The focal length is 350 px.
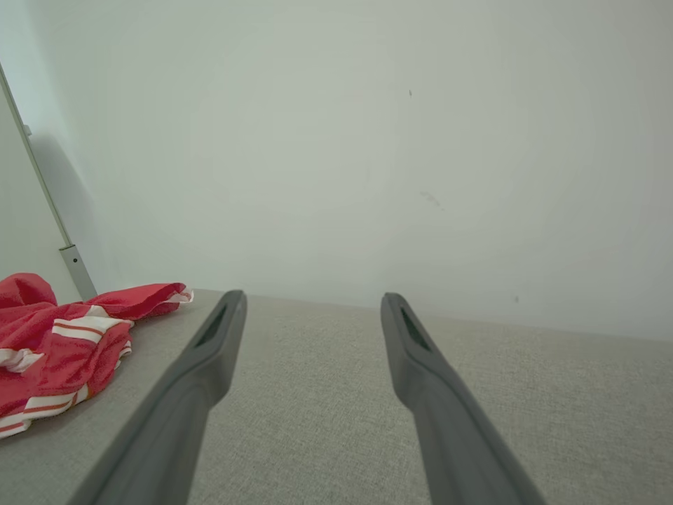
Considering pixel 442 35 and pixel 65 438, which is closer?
pixel 65 438

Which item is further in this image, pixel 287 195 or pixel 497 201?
pixel 287 195

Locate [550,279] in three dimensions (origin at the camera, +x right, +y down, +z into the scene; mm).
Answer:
(327, 42, 541)

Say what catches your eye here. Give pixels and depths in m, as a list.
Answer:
- garment (31, 351): 0.304 m

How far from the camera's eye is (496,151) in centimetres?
52.1

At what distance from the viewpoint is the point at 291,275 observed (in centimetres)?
77.8

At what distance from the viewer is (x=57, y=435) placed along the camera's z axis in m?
0.266

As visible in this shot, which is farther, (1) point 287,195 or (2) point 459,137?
(1) point 287,195

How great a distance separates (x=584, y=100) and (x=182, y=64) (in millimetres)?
707

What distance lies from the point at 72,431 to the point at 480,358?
34.7cm

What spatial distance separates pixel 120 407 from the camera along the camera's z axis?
0.283 m

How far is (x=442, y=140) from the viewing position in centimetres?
55.0

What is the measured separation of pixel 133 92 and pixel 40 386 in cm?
76.5

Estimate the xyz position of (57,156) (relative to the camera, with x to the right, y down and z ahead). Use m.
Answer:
(-0.879, -0.305, 1.050)

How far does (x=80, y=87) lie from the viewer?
2.890 ft

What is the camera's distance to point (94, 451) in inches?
9.51

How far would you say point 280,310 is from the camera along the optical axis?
43.8 cm

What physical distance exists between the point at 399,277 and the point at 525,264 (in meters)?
0.206
